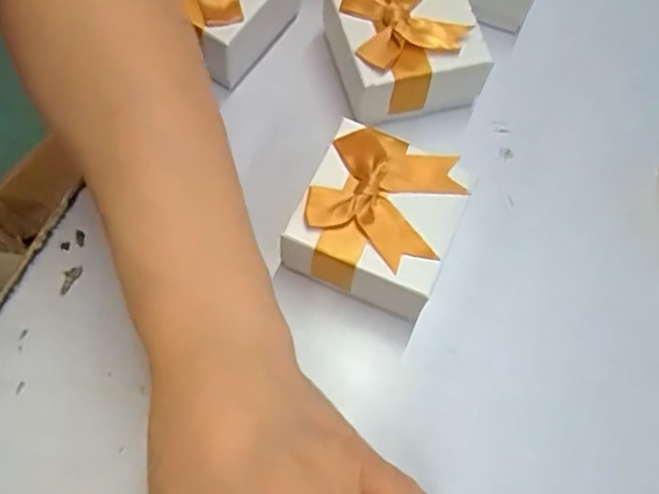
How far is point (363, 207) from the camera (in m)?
0.270
